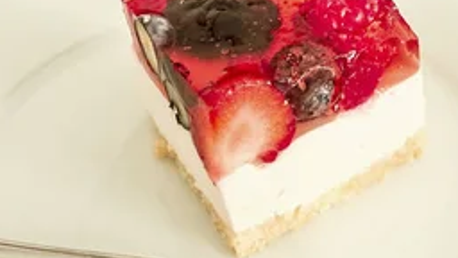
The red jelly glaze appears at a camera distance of thirteen inches.
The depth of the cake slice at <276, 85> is twelve inches.
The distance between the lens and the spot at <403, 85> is thirteen inches.
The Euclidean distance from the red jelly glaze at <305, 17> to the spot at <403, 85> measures one inch.
